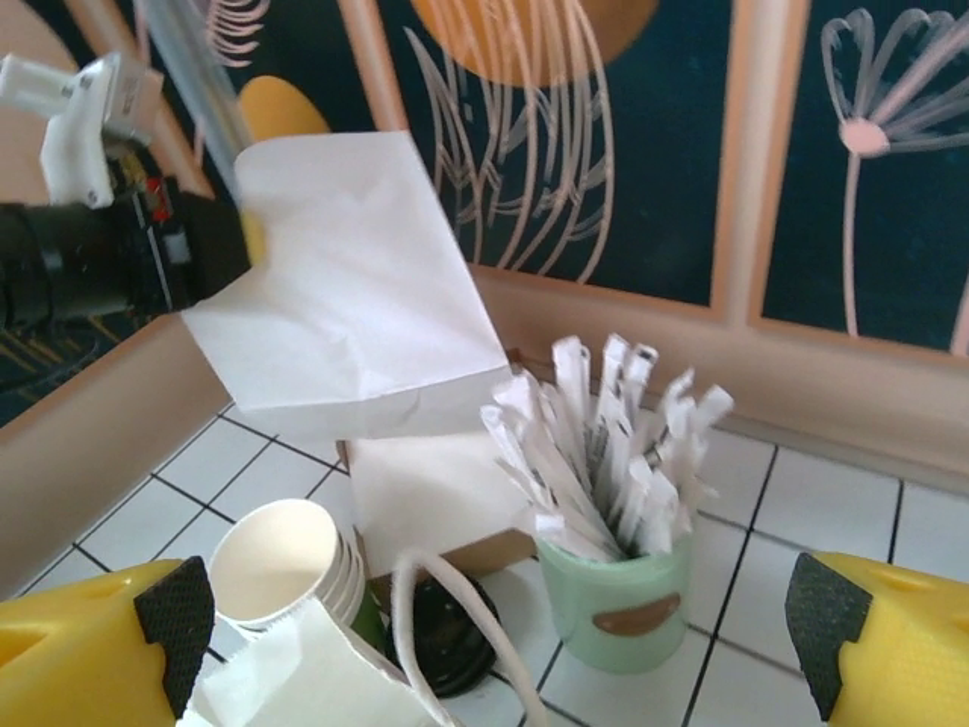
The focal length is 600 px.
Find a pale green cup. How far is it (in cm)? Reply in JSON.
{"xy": [616, 612], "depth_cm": 37.1}
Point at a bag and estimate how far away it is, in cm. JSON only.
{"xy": [311, 673], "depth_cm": 22.0}
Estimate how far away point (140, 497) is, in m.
0.663
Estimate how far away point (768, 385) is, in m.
0.565
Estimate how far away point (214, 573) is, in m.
0.379
